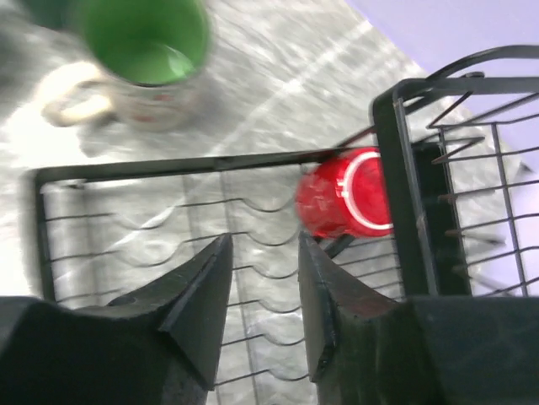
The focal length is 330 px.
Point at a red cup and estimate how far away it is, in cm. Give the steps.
Position in the image: (345, 192)
Edge pixels: (334, 158), (347, 233)
Size in the image = sqrt((347 - 334)^2 + (233 - 158)^2) = 76 px
Real size: about 7.0 cm
Distance from the camera = focal length * real size / size in the image = 330 * 7.0 / 76 = 30.4 cm
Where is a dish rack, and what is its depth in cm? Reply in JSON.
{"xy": [168, 164], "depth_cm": 28.8}
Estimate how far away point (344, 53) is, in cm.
43.4
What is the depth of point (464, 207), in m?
0.468
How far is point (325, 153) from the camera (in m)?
0.314
